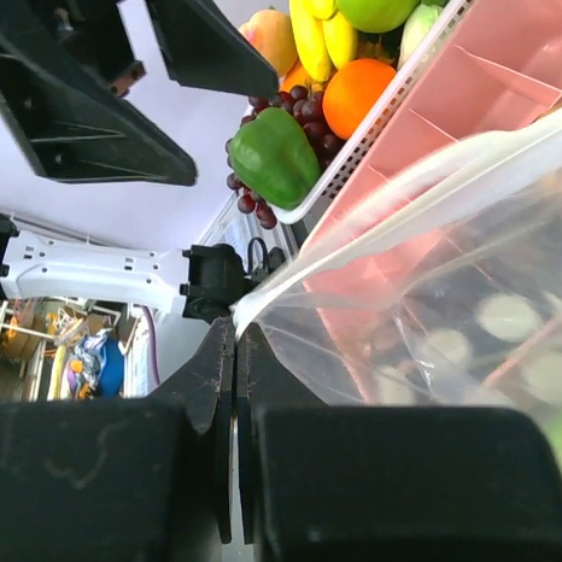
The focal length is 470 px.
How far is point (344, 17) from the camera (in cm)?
43.8
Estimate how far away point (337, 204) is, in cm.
45.2
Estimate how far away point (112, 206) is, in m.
0.824
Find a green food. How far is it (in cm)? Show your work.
Location: (274, 161)
Endpoints: (243, 125), (308, 191)
Size in pixels = sqrt((308 - 243)^2 + (191 - 125)^2) = 93 px
Real size ≈ 8.8 cm
Depth = focal length * real size / size in pixels = 470 * 8.8 / 93 = 44.5 cm
